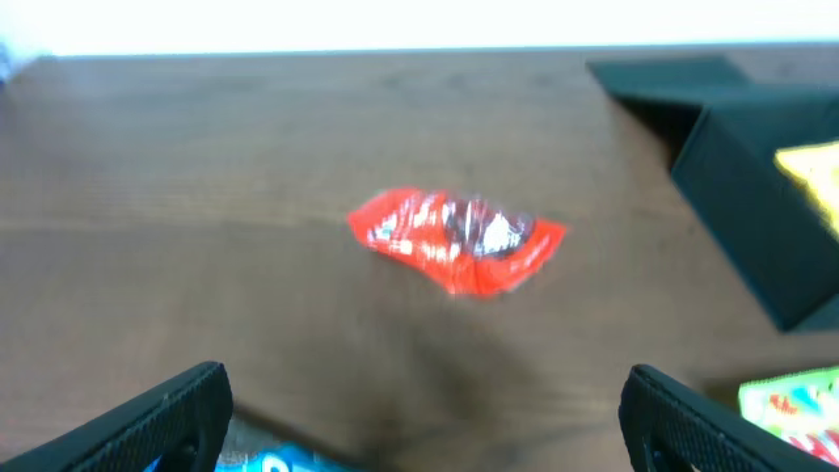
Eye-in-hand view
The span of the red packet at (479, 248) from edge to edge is 3 inches.
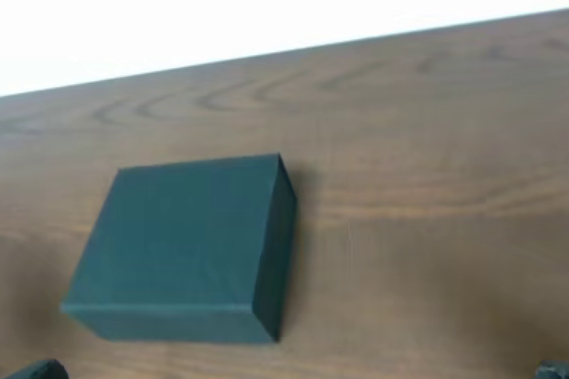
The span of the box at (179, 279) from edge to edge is 8 inches.
